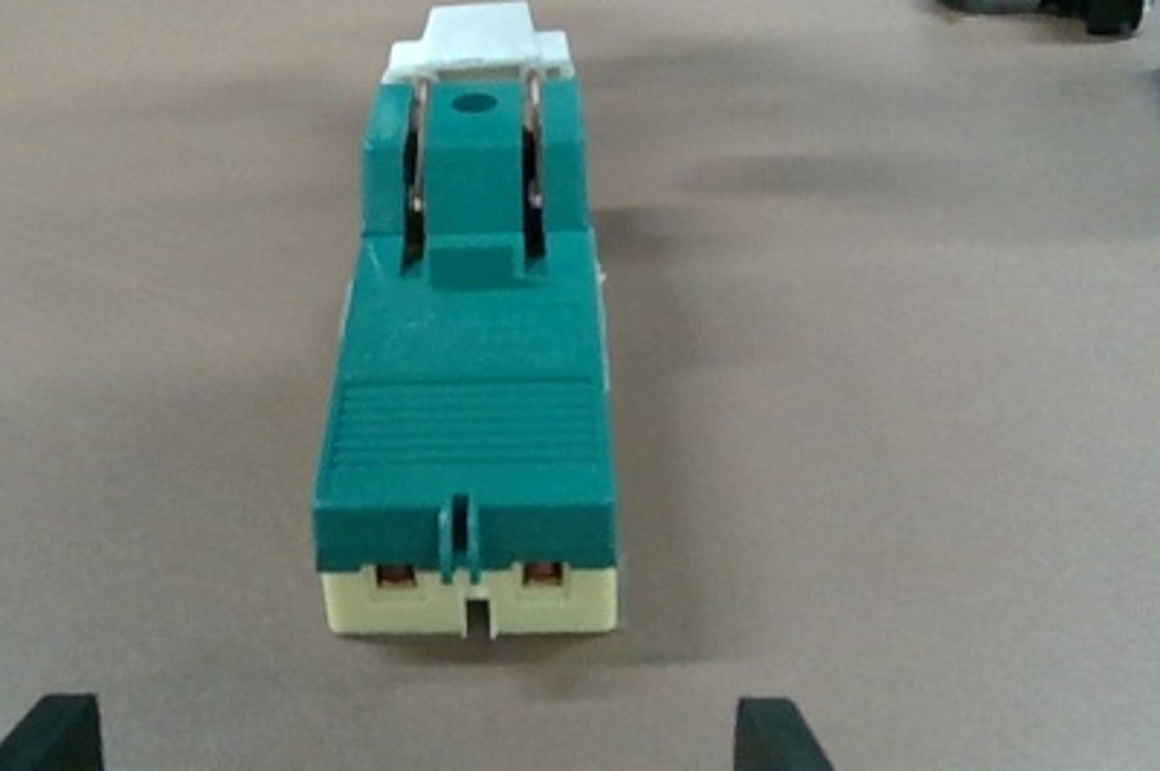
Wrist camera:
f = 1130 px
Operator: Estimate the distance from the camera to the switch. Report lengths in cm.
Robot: 17.5 centimeters
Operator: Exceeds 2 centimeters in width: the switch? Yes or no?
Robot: yes
